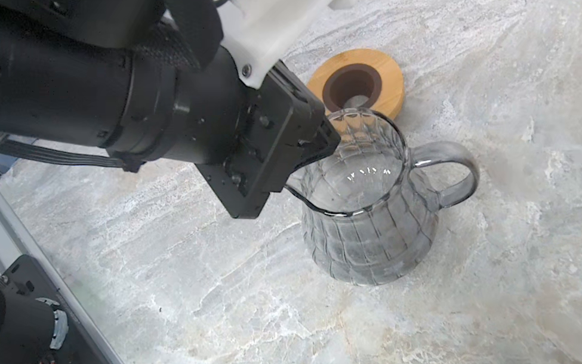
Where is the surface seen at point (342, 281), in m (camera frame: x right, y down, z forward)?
(0.045, 0.083, 0.340)

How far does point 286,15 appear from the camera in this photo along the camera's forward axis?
0.198m

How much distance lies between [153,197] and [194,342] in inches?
6.59

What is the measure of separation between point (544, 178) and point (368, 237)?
0.179m

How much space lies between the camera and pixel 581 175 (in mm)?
307

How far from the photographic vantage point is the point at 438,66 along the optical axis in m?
0.413

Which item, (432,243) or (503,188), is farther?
(503,188)

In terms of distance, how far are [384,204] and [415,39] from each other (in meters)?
0.264

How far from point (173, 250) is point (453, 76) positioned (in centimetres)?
32.8

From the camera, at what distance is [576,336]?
255mm

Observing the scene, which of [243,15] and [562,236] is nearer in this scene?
[243,15]

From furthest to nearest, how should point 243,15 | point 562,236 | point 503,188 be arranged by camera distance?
point 503,188
point 562,236
point 243,15

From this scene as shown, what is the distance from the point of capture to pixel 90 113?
163mm

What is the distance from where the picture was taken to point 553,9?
1.292ft

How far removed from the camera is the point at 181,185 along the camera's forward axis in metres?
0.460

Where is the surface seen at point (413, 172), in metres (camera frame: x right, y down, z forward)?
(0.081, -0.005, 0.257)

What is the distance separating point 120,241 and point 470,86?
391mm

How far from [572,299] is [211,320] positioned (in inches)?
11.87

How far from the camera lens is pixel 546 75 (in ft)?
1.188

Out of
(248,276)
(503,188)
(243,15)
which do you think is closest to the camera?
(243,15)

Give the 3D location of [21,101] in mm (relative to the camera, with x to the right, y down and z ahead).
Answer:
(-87, -24, 149)

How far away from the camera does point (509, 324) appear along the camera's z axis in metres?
0.275

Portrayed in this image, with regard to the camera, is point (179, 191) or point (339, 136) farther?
point (179, 191)
